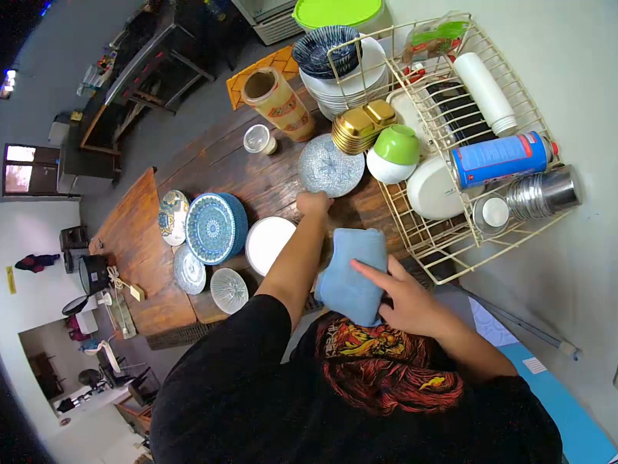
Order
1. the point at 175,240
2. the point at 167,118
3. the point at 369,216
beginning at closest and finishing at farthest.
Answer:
the point at 369,216 → the point at 175,240 → the point at 167,118

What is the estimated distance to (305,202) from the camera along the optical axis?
588 millimetres

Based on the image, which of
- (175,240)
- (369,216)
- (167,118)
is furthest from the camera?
(167,118)

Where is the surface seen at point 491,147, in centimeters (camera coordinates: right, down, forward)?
(25.3, -12.2, 24.8)

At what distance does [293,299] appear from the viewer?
15.17 inches

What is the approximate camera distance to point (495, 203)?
274 millimetres

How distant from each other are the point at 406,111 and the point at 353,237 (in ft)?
1.16

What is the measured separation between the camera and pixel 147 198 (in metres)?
0.98

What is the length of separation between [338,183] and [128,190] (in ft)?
3.73

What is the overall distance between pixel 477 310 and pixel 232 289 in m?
1.50

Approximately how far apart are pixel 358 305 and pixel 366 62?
1.694ft

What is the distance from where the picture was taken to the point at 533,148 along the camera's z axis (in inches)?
8.18

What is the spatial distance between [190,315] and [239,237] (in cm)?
51.1

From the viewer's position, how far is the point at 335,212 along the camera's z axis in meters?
0.73

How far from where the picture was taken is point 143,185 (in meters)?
0.97

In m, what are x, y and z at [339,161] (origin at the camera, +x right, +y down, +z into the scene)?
(0.090, -0.214, 0.695)

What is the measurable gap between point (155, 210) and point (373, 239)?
1058mm

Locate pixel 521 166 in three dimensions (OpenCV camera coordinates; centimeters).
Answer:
(30.1, -9.6, 23.0)

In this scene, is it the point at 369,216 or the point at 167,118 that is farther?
the point at 167,118

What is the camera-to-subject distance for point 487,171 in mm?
259

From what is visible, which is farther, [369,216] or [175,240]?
[175,240]

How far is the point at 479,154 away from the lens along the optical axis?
0.26 meters
